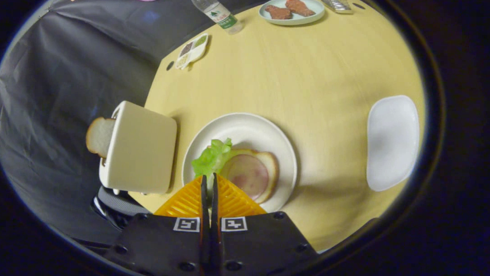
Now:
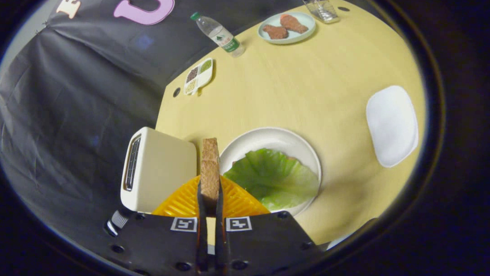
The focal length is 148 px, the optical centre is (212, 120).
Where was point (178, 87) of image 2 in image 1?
[172, 61]
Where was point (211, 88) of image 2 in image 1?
[201, 64]
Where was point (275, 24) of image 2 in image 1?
[279, 6]
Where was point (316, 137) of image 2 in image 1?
[300, 131]
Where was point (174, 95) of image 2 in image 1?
[167, 69]
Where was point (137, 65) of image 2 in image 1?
[135, 39]
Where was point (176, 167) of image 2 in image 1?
[152, 144]
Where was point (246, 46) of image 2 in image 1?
[245, 24]
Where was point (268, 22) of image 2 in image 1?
[272, 3]
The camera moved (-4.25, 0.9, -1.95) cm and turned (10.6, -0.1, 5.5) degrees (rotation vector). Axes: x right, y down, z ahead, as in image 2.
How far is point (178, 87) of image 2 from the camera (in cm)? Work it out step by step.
In image 1: (172, 61)
Lens distortion: too large to triangulate
Depth ≈ 71.7 cm
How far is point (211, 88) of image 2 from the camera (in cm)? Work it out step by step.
In image 1: (201, 64)
Lens distortion: too large to triangulate
Depth ≈ 49.6 cm
